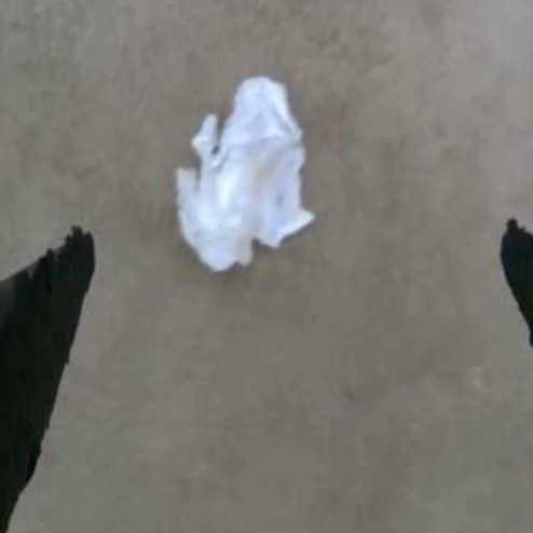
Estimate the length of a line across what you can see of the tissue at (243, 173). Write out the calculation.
Actual span: about 9.4 cm
Opposite edges: (175, 183), (303, 165)
Span in pixels = sqrt((303 - 175)^2 + (183 - 165)^2) = 129 px
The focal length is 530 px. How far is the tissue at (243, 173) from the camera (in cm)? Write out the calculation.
Distance = focal length * actual span / span in pixels = 530 * 9.4 / 129 = 38.6 cm
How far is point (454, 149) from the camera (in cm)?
41.5
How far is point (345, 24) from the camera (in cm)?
43.2
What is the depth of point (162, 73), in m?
0.401
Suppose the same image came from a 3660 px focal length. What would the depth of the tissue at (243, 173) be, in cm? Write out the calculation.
Distance = focal length * actual span / span in pixels = 3660 * 9.4 / 129 = 266.7 cm
